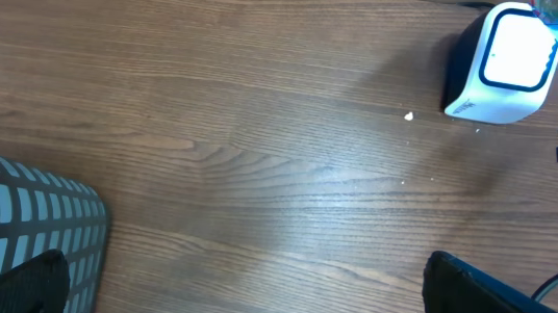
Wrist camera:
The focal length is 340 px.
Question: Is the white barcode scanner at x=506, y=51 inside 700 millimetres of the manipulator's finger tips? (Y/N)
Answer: Y

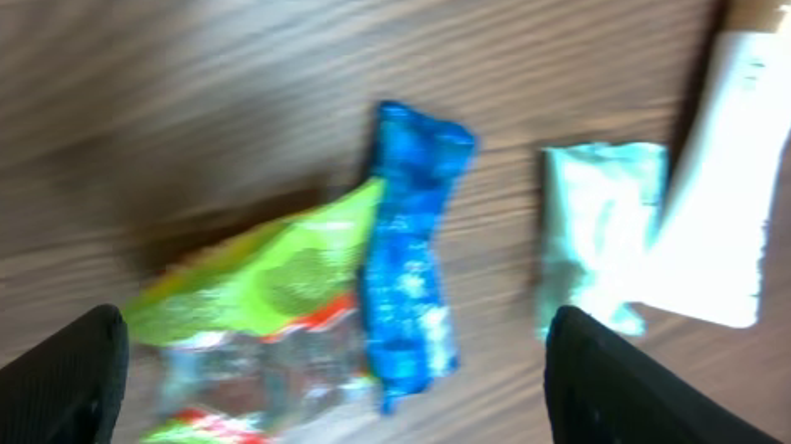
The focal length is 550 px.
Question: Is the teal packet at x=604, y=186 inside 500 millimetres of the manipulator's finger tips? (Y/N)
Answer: Y

